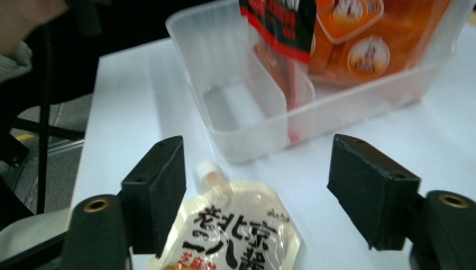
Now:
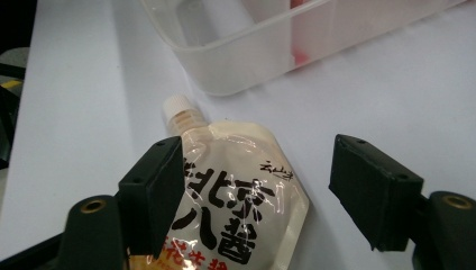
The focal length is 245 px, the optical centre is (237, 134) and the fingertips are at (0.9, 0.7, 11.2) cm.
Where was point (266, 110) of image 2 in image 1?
[270, 173]
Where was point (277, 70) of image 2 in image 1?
[277, 146]
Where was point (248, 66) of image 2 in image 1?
[259, 144]
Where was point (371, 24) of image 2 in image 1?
[340, 118]
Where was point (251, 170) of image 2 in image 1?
[260, 214]
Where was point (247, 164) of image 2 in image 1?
[257, 211]
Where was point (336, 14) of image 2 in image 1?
[316, 113]
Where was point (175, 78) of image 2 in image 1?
[202, 146]
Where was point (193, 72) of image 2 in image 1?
[222, 146]
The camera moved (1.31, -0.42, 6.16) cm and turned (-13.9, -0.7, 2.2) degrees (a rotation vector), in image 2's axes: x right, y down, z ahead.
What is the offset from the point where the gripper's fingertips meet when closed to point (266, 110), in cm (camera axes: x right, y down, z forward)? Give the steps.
Match in image 1: (270, 173)
Lens distortion: small
Corrected for the turn = (270, 173) rotated by (13.9, 0.7, -2.2) degrees = (273, 112)
Parallax in x = 273 - 266 = 7 px, too small to triangulate
Depth by eye ~ 15.2 cm
Right of the camera = (x - centre x) * depth / focal length = (266 - 237) * 15.2 / 245 = 1.8 cm
Down from the camera = (y - centre y) * depth / focal length = (110 - 134) * 15.2 / 245 = -1.5 cm
Offset = (right, down, depth) - fingertips = (1.8, -1.5, 15.2) - (0.9, 0.7, 11.2) = (0.9, -2.2, 4.0) cm
If I closed now, would that point be between the fingertips? no
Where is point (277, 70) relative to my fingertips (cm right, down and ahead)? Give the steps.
Match in image 1: (277, 146)
Lens distortion: small, but the point shifts too little to triangulate reliably
Depth by eye ~ 15.0 cm
Right of the camera = (x - centre x) * depth / focal length = (277 - 237) * 15.0 / 245 = 2.4 cm
Down from the camera = (y - centre y) * depth / focal length = (70 - 134) * 15.0 / 245 = -3.9 cm
Offset = (right, down, depth) - fingertips = (2.4, -3.9, 15.0) - (0.9, 0.7, 11.2) = (1.5, -4.6, 3.8) cm
If I closed now, would that point be between the fingertips? no
